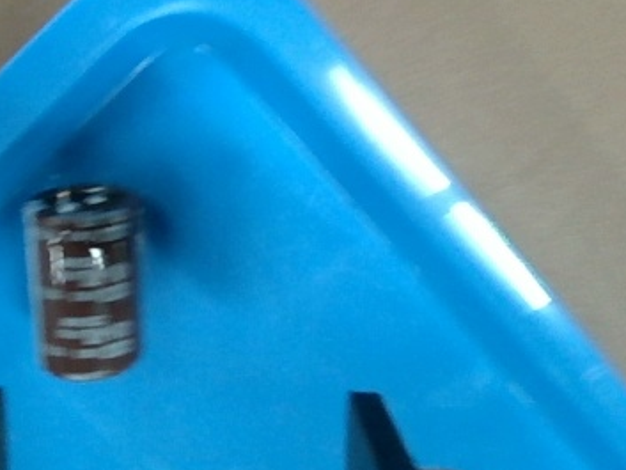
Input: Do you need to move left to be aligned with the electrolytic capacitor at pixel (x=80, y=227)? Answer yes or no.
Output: yes
